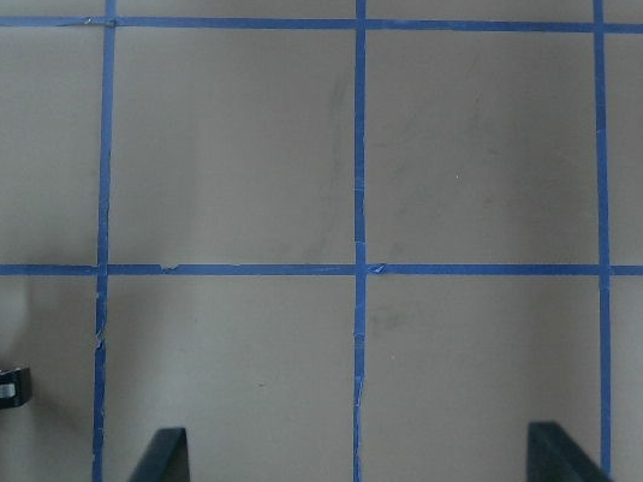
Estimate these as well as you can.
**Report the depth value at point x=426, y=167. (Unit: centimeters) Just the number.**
53.8

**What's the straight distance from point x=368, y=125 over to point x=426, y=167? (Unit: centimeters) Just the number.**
6.9

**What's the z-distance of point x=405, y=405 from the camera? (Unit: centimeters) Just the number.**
52.9

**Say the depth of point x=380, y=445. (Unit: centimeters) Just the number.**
52.7

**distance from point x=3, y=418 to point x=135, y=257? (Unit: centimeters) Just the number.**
19.2

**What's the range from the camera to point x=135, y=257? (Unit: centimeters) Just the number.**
52.2

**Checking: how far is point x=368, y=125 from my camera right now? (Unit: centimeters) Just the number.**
53.6

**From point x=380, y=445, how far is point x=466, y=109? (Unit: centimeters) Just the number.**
33.0

